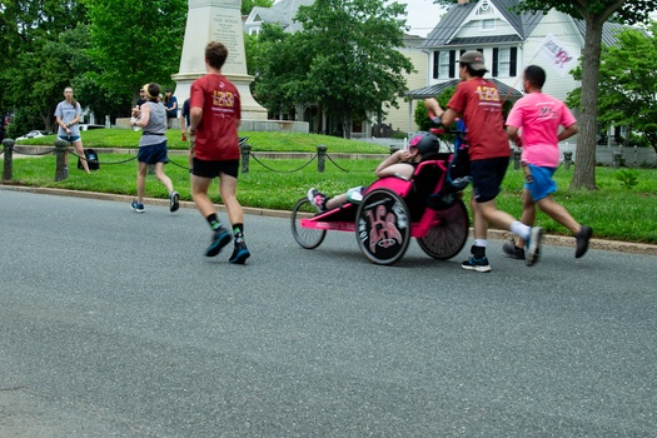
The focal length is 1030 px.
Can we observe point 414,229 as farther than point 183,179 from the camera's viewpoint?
No

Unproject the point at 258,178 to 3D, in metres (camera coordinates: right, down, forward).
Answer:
(-1.43, -0.83, 20.94)

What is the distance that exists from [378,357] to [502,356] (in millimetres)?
731

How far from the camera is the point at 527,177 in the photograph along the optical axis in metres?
10.00

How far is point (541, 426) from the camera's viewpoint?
15.6 feet

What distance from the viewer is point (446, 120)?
31.1 ft

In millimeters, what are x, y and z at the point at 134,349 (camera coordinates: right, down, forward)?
(-1168, 783, 6227)

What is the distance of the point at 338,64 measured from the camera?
59.5 m

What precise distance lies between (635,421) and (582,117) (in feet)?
50.6

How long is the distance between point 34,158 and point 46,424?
24.1 m

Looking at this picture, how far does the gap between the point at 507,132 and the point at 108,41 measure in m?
46.5

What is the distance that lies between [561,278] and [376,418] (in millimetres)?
4743

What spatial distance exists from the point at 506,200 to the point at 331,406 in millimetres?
11527

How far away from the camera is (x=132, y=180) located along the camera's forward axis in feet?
66.7

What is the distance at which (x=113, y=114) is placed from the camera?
240 ft

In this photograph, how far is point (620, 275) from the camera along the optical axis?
947 cm

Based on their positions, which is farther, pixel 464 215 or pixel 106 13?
pixel 106 13

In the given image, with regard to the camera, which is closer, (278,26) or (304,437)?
(304,437)

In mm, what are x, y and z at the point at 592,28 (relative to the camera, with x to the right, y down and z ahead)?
(5253, -3800, 20358)

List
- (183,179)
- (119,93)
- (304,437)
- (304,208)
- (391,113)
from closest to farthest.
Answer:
(304,437) < (304,208) < (183,179) < (119,93) < (391,113)

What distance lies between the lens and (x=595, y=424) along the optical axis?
15.8 ft

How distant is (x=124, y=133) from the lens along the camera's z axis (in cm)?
3575

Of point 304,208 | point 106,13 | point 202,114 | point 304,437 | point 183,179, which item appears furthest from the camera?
point 106,13
